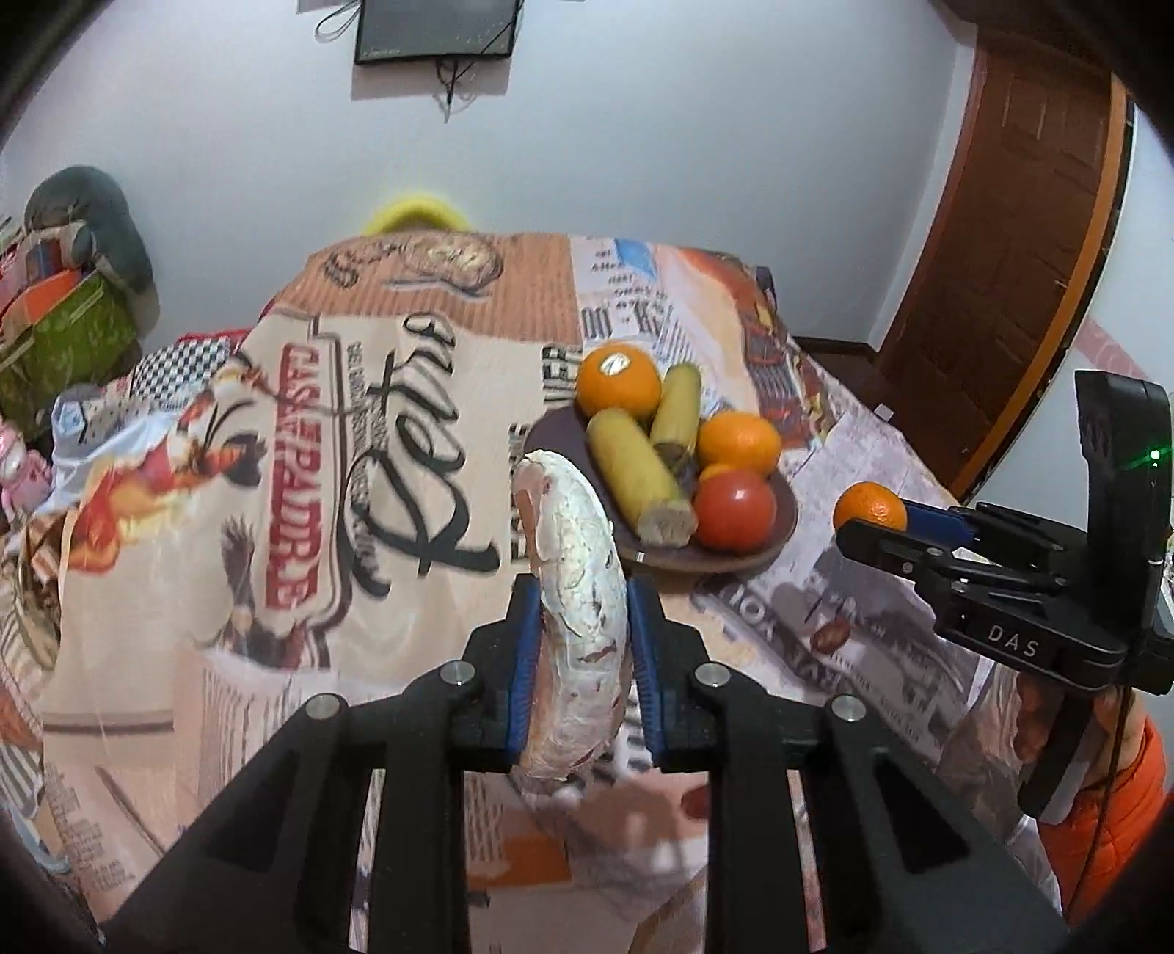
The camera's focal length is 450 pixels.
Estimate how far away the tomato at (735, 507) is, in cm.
25.8
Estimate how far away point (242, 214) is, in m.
0.814
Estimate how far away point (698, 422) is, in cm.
33.6
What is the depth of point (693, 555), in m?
0.248
